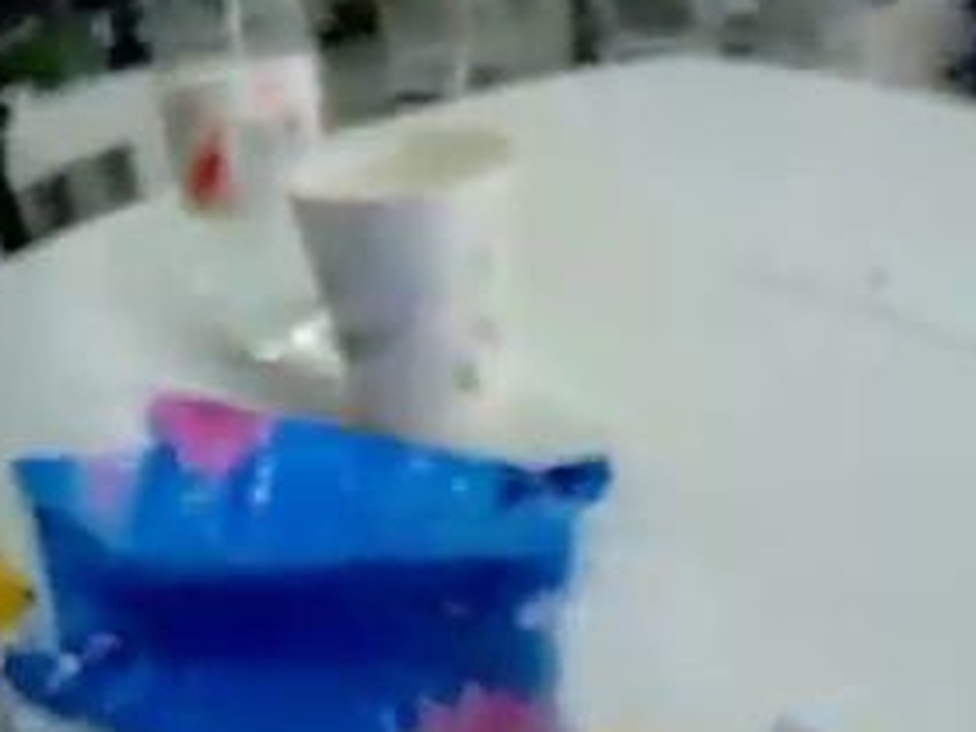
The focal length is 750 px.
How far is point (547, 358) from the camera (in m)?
0.26
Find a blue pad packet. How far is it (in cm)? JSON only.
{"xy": [292, 607], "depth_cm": 14.1}
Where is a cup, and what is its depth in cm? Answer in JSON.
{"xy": [404, 211], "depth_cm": 17.4}
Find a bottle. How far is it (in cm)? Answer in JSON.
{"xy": [232, 36], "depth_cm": 20.8}
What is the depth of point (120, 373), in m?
0.28
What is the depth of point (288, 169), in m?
0.24
